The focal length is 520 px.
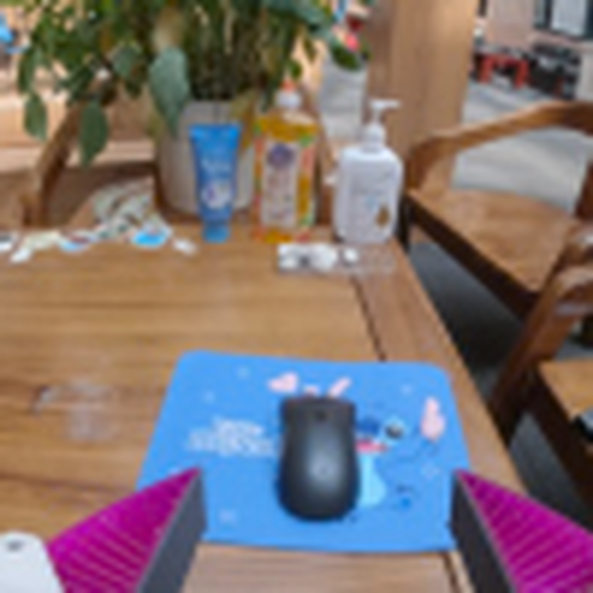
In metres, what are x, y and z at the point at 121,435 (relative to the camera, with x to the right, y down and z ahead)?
(-0.147, 0.116, 0.406)

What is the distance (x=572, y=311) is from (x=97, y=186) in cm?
139.3

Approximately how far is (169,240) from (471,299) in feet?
4.124

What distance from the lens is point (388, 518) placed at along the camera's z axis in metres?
0.348

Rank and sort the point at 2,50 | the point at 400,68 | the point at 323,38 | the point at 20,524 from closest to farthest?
the point at 20,524, the point at 323,38, the point at 400,68, the point at 2,50

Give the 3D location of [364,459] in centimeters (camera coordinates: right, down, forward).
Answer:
(5.3, 13.0, 39.7)

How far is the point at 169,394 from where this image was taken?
45.0 centimetres

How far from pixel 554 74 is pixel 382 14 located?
553.3 cm

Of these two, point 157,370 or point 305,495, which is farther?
point 157,370

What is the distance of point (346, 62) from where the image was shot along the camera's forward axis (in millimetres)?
833

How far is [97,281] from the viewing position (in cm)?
60.8

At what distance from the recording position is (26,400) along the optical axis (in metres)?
0.428

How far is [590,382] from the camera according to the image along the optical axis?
0.722 metres

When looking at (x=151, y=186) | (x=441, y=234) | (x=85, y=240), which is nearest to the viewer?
(x=85, y=240)

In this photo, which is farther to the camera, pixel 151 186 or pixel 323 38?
pixel 151 186

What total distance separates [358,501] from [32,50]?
1.224m

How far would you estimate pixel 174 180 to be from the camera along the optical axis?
112.0 centimetres

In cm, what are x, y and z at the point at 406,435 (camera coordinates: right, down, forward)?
(9.1, 11.7, 42.0)

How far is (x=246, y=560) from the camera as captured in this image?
1.045 ft

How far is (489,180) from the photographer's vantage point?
2816 millimetres

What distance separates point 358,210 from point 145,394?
1.281 ft

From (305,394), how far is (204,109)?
769mm

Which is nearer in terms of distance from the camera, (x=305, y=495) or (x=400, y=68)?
(x=305, y=495)
